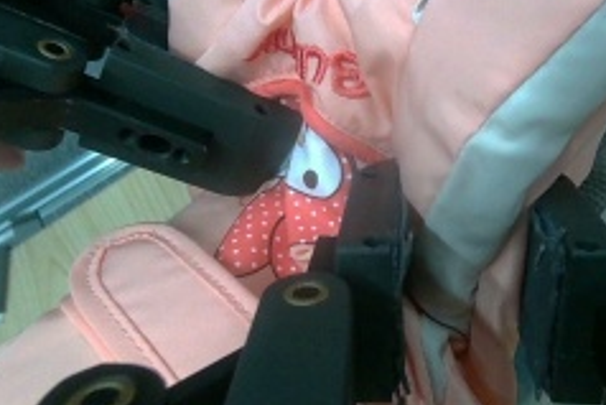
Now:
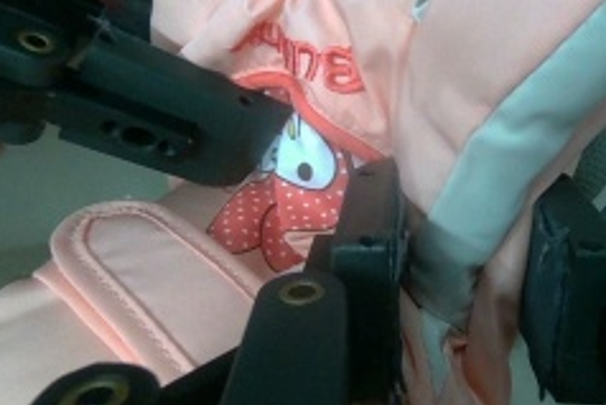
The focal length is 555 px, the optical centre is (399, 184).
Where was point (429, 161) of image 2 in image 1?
moved
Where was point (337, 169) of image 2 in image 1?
moved
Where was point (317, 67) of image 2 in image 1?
moved
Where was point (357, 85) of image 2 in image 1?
moved
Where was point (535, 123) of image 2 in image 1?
moved
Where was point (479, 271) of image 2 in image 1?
moved
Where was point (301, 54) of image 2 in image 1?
moved
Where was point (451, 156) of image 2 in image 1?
moved
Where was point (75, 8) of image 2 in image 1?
moved
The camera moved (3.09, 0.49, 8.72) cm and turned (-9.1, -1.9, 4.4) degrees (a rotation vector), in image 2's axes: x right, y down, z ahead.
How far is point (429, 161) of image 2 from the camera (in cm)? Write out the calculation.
Same point in image 1: it moved, so can't triangulate
Depth by eye ≈ 8.7 cm
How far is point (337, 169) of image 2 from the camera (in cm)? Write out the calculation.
Same point in image 1: it moved, so can't triangulate
Depth by eye ≈ 9.7 cm
